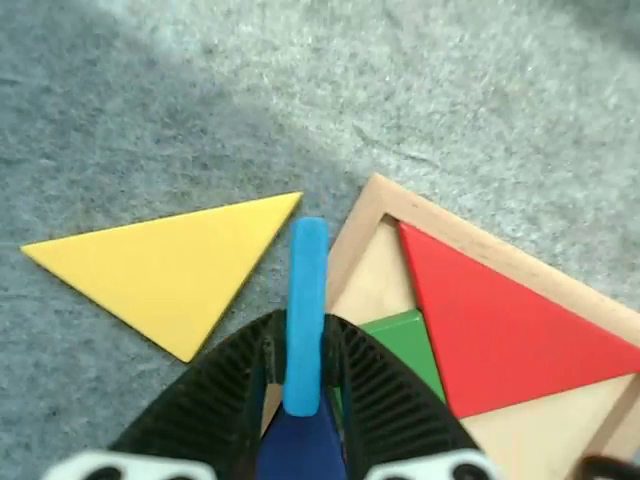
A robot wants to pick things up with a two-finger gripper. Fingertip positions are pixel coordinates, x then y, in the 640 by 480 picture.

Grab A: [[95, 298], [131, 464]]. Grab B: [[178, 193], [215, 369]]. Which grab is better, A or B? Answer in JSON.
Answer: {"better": "B", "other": "finger_hits_object"}

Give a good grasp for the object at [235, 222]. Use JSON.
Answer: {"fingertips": [[156, 184], [204, 383]]}

